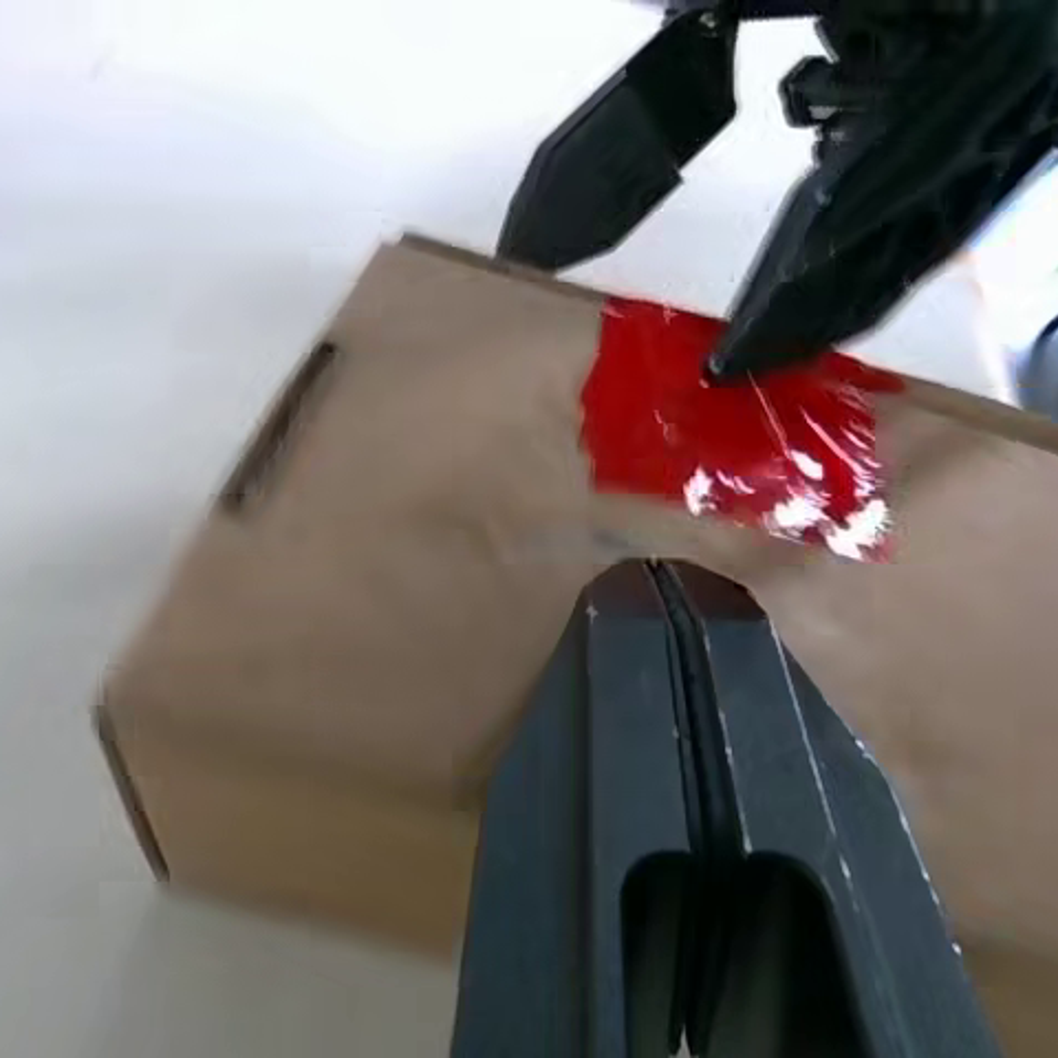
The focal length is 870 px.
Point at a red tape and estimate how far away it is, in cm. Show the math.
Pixel: (772, 452)
Endpoints: (585, 385), (879, 464)
Span in pixels = sqrt((879 - 585)^2 + (464 - 385)^2) = 304 px
Actual span ≈ 4.6 cm
Depth = focal length * actual span / span in pixels = 870 * 4.6 / 304 = 13.2 cm
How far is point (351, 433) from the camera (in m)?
0.12
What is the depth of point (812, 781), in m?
0.06
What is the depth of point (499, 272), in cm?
14.5
